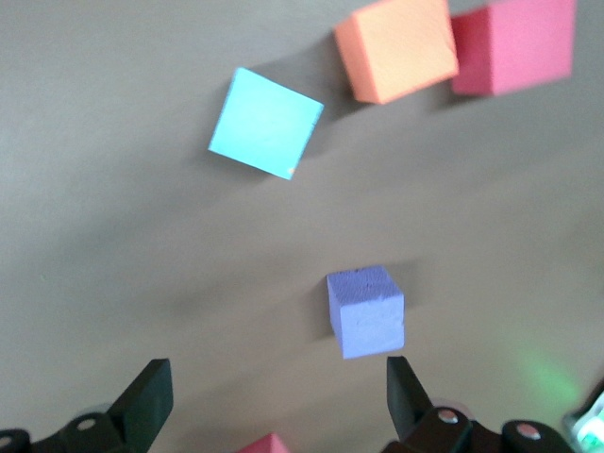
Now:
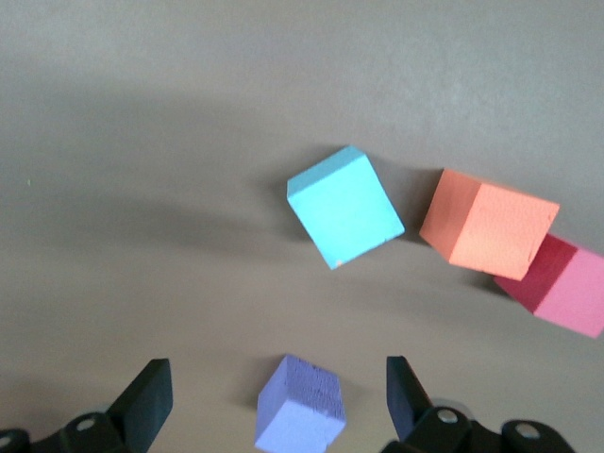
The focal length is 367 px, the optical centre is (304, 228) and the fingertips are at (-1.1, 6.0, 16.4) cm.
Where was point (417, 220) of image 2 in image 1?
[345, 89]
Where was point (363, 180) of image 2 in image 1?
[256, 90]
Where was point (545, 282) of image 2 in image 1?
[485, 57]
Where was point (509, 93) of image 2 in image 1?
out of view
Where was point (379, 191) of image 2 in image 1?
[277, 88]
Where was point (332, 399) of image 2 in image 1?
[383, 285]
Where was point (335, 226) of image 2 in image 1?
[264, 143]
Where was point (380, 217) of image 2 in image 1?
[295, 109]
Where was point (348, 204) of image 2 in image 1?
[260, 117]
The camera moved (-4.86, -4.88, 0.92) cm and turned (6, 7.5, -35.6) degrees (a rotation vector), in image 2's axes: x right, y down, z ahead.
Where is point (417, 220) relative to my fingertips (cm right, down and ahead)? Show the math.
In image 1: (345, 89)
Lens distortion: small
With the camera's turn undone = (345, 89) rotated by (-6, -7.5, 35.6) degrees = (358, 164)
Disparity in x = 358 - 417 = -59 px
Pixels from centre = 358 - 304 = 54 px
Depth = (focal length * move right - pixels from centre * move ahead) / disparity = (367 * (-4.86) - 54 * 0.92) / (-59) = (-1783.62 - 49.68) / (-59) = -1833.3 / (-59) = 31.1 cm
Right of the camera = (x - centre x) * depth / focal length = (417 - 304) * 31.1 / 367 = 9.6 cm
Down from the camera = (y - centre y) * depth / focal length = (220 - 228) * 31.1 / 367 = -0.7 cm
From the fingertips = (right, down, depth) - fingertips = (9.6, -0.7, 31.1) - (-1.1, 6.0, 16.4) = (10.7, -6.7, 14.7) cm
Is that point where the fingertips would close? no
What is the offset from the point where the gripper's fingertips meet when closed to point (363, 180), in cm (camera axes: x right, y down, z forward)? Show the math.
In image 1: (256, 90)
Lens distortion: small
With the camera's turn undone = (256, 90) rotated by (-6, -7.5, 35.6) degrees = (288, 113)
Disparity in x = 288 - 363 = -75 px
Pixels from centre = 288 - 304 = -16 px
Depth = (focal length * move right - pixels from centre * move ahead) / disparity = (367 * (-4.86) - (-16) * 0.92) / (-75) = (-1783.62 - (-14.72)) / (-75) = -1768.9 / (-75) = 23.6 cm
Right of the camera = (x - centre x) * depth / focal length = (363 - 304) * 23.6 / 367 = 3.8 cm
Down from the camera = (y - centre y) * depth / focal length = (180 - 228) * 23.6 / 367 = -3.1 cm
From the fingertips = (right, down, depth) - fingertips = (3.8, -3.1, 23.6) - (-1.1, 6.0, 16.4) = (4.9, -9.1, 7.2) cm
Is that point where the fingertips would close? no
